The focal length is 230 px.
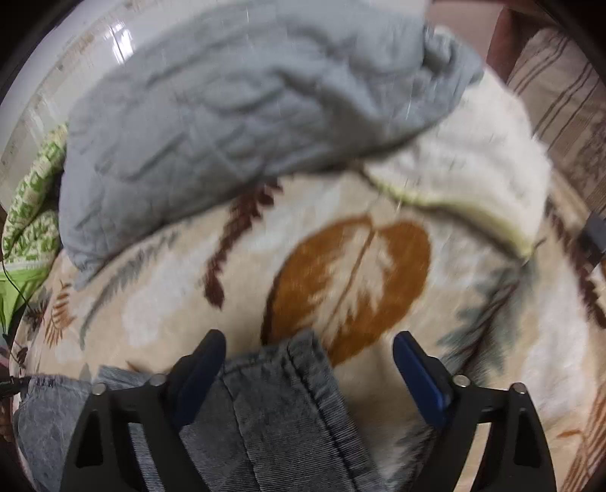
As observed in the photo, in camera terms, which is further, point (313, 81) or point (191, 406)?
point (313, 81)

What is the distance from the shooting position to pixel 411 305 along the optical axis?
0.149 meters

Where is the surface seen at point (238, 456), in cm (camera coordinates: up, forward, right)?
(-11.6, 10.2, -4.2)

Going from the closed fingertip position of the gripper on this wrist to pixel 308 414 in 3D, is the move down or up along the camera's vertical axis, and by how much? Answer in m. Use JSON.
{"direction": "down", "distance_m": 0.049}

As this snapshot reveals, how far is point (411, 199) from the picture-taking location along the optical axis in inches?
7.52

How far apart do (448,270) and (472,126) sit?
0.140 m

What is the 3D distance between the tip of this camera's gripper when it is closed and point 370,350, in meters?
0.043

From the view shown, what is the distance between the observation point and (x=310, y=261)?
0.597 feet

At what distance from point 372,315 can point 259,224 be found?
0.433 ft

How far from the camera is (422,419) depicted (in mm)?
102

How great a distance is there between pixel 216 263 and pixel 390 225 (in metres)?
0.159

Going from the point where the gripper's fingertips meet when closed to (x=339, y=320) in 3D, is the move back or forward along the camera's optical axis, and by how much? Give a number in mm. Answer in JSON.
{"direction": "forward", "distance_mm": 24}

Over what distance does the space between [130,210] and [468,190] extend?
332mm

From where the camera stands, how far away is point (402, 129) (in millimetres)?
170

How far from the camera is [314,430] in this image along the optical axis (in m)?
0.108

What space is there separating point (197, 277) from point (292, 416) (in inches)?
5.68

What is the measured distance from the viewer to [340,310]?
15.7 cm

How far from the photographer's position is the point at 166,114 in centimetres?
15.8

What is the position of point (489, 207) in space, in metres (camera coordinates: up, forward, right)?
(0.047, 0.137, 0.143)

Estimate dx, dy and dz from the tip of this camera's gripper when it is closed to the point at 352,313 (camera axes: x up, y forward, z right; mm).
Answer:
(4, 25, 30)

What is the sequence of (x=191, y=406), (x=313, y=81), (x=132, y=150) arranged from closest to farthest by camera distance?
(x=191, y=406) → (x=313, y=81) → (x=132, y=150)

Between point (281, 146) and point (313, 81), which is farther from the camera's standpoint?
point (281, 146)

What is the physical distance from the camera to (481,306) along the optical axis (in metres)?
0.128

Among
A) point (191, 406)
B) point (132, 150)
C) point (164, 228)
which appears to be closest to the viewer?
point (191, 406)

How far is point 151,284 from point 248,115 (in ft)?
0.627

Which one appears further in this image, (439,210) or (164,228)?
(164,228)

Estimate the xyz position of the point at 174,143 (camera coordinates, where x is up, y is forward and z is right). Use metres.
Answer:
(0.113, 0.167, -0.122)
